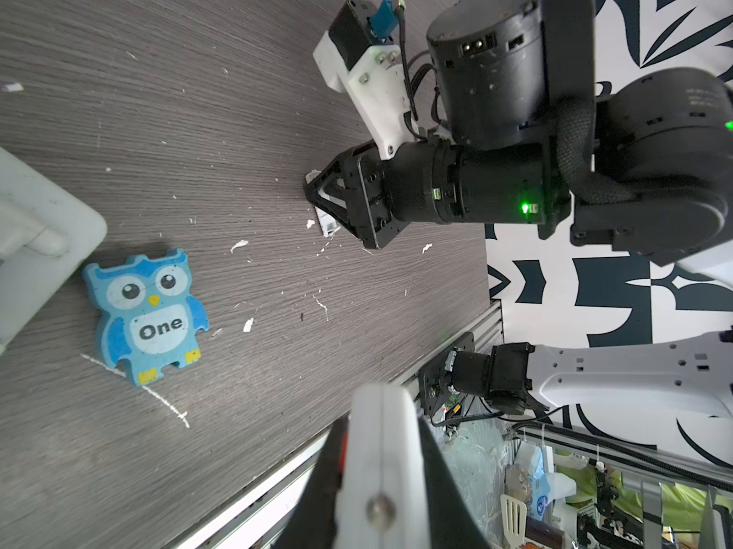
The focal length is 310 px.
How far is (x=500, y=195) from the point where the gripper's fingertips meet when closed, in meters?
0.145

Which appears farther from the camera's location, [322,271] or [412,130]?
[322,271]

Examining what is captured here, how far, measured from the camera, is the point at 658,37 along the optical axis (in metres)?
0.515

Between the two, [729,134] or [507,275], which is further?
[507,275]

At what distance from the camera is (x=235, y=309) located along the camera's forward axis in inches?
9.61

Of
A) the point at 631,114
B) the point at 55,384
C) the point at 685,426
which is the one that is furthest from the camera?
the point at 685,426

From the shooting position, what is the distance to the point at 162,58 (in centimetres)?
20.6

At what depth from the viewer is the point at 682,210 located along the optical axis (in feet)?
0.413

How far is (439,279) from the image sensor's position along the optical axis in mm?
514

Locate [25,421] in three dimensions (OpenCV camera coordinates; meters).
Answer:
(-0.169, 0.068, 0.163)

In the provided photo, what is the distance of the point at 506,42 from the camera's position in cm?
11.8

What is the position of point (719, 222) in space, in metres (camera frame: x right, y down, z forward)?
(0.150, -0.021, 0.124)

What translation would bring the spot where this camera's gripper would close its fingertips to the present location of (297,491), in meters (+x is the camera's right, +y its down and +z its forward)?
(-0.064, 0.136, 0.192)

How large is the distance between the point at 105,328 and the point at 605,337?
804 millimetres

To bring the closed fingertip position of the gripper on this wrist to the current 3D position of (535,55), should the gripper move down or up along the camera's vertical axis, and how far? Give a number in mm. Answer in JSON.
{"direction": "up", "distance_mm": 134}

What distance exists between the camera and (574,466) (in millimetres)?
979

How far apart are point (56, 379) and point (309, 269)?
7.06 inches

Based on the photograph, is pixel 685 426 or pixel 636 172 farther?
pixel 685 426

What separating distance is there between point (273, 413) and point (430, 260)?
316 mm

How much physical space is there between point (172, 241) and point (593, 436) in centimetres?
86.1

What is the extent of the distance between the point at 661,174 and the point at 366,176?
15.4cm

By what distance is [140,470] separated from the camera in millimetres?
200

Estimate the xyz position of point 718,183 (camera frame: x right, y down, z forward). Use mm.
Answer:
(149, -36, 123)

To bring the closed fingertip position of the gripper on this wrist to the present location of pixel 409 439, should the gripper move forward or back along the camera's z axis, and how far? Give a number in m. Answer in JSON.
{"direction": "back", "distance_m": 0.034}

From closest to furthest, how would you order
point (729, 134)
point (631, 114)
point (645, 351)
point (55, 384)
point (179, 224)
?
point (729, 134) → point (631, 114) → point (55, 384) → point (179, 224) → point (645, 351)

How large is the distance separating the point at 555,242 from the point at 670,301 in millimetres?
219

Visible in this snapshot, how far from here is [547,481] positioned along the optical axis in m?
0.822
